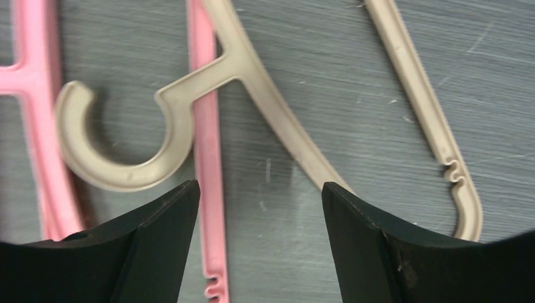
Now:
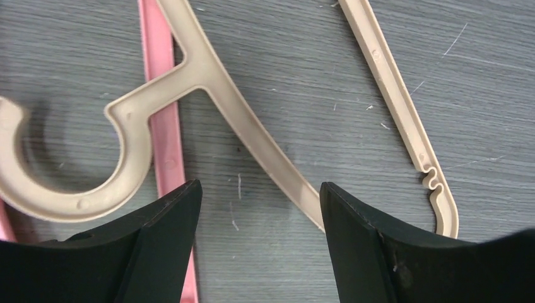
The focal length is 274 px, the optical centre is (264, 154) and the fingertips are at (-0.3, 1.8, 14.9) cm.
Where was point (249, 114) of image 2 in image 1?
[280, 104]
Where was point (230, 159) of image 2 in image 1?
[261, 145]
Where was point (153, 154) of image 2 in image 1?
[194, 137]
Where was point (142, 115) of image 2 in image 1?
[186, 101]
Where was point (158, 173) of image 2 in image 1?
[197, 154]
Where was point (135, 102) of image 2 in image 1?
[181, 89]
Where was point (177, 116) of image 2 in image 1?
[216, 103]
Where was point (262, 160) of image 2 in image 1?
[290, 147]
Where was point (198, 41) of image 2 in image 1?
[237, 38]
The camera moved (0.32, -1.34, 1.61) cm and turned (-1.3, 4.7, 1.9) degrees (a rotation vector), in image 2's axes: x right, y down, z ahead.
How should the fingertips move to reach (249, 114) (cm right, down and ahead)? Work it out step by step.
Match in image 1: (280, 104)
Lens distortion: small
Without the rotation = (280, 104) rotated by (1.3, -4.7, -1.9) degrees = (256, 97)
Disparity in y = 97 - 114 = -17 px
Pixels from centre = 97 - 154 = -57 px
Depth = (focal length * move down - pixels from centre * move ahead) / disparity = (274 * (-1.34) - (-57) * 1.61) / (-17) = (-367.16 - (-91.77)) / (-17) = -275.39 / (-17) = 16.2 cm
Right of the camera = (x - centre x) * depth / focal length = (249 - 264) * 16.2 / 274 = -0.9 cm
Down from the camera = (y - centre y) * depth / focal length = (114 - 154) * 16.2 / 274 = -2.4 cm
From the fingertips = (right, down, depth) - fingertips = (-0.9, -2.4, 16.2) - (-0.3, 1.8, 14.9) = (-0.6, -4.2, 1.3) cm
Would the fingertips close on that exact spot? no
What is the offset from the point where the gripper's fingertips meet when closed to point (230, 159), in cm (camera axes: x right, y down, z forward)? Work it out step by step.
Match in image 1: (261, 145)
Lens distortion: small
Without the rotation = (261, 145) rotated by (1.3, -4.7, -1.9) degrees = (238, 139)
Disparity in y = 139 - 159 = -20 px
Pixels from centre = 139 - 154 = -15 px
Depth = (focal length * move down - pixels from centre * move ahead) / disparity = (274 * (-1.34) - (-15) * 1.61) / (-20) = (-367.16 - (-24.15)) / (-20) = -343.01 / (-20) = 17.2 cm
Right of the camera = (x - centre x) * depth / focal length = (230 - 264) * 17.2 / 274 = -2.1 cm
Down from the camera = (y - centre y) * depth / focal length = (159 - 154) * 17.2 / 274 = 0.3 cm
From the fingertips = (right, down, depth) - fingertips = (-2.1, 0.3, 17.2) - (-0.3, 1.8, 14.9) = (-1.8, -1.5, 2.3) cm
Would the fingertips close on that exact spot? no
